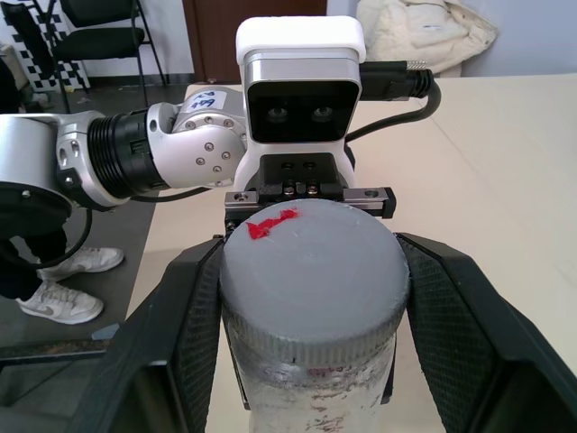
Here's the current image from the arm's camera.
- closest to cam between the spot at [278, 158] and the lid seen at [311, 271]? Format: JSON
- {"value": "lid seen at [311, 271]"}
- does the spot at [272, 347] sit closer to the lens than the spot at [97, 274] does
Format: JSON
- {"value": true}
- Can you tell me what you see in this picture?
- Black gripper fingers are around a clear container with a grey cap marked in red, with another robot arm, a pale tabletop, chairs and someone's white shoes behind it.
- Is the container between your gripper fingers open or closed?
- Closed, with its cap on.
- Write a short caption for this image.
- A gripper holds a grey-capped container in front of a white robot arm.
